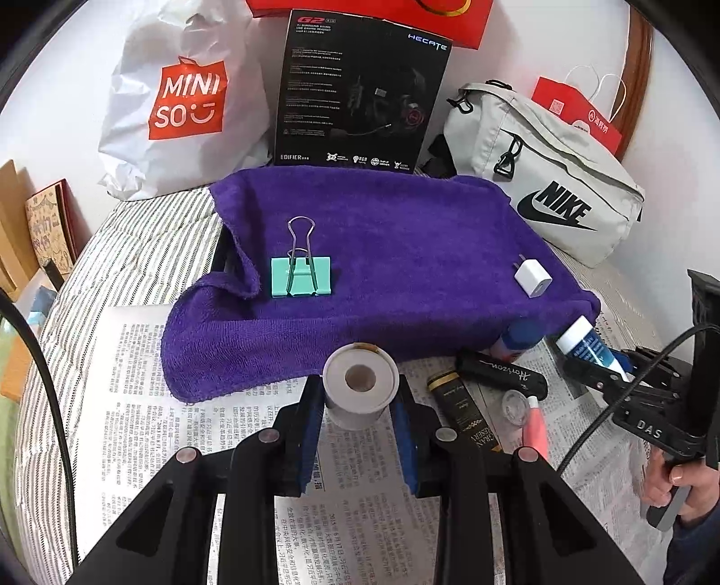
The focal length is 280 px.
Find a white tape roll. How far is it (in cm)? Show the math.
Position in the image: (361, 378)
Edges: (325, 389), (398, 381)
Size in pixels = √((398 - 325)² + (389 - 381)²) = 73 px
Actual size ≈ 2.8 cm
Distance = focal length · actual size / size in pixels = 280 · 2.8 / 73 = 10.7 cm
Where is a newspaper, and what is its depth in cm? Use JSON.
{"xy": [358, 527], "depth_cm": 10.6}
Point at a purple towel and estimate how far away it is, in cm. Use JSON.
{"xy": [423, 252], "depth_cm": 24.7}
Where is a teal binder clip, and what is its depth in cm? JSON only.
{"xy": [306, 275], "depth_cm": 18.6}
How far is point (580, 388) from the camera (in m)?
0.18
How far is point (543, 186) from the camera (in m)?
0.29
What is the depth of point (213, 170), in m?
0.27
